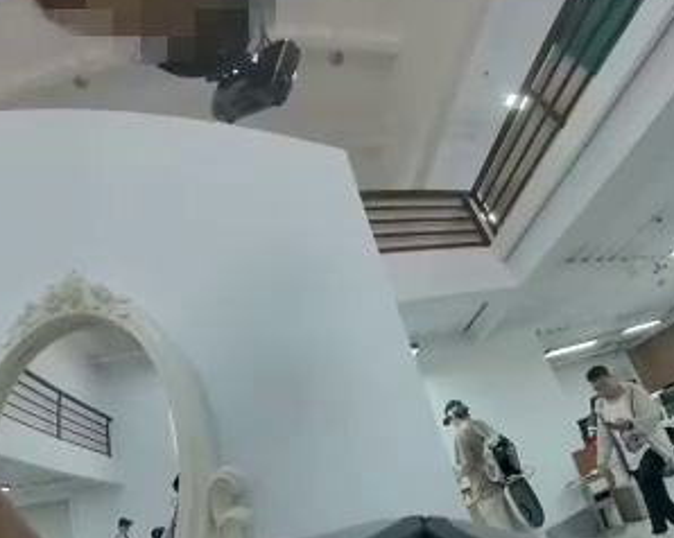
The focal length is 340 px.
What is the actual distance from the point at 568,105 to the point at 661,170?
87.6 cm

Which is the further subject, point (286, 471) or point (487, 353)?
point (487, 353)

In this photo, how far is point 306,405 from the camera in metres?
0.581

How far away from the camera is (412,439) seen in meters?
0.559

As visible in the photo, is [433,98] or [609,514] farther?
[433,98]

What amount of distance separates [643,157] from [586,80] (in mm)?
770

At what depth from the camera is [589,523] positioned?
90.78 inches

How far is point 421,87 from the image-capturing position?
425.0 cm

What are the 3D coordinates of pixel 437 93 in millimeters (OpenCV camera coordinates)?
(1166, -2291, 4218)

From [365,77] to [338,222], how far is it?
13.772 feet

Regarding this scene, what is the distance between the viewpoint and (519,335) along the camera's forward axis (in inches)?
152.27

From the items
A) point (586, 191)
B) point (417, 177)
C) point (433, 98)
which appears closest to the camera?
point (586, 191)

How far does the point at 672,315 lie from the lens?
3.848 metres

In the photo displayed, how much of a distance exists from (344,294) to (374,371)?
18.6 centimetres

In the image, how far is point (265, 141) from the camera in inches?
42.56

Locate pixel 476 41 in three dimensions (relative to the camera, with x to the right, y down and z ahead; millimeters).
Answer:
(1385, -2654, 3496)

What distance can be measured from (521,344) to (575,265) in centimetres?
135.9

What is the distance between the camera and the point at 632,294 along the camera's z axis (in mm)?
3747

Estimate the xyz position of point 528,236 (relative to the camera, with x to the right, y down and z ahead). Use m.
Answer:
(1.572, -0.340, 2.625)

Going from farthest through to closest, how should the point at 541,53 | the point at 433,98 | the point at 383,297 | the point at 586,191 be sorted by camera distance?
1. the point at 433,98
2. the point at 541,53
3. the point at 586,191
4. the point at 383,297

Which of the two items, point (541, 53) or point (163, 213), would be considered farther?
point (541, 53)

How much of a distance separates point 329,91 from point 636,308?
5444 mm

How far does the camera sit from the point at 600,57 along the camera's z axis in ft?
6.264
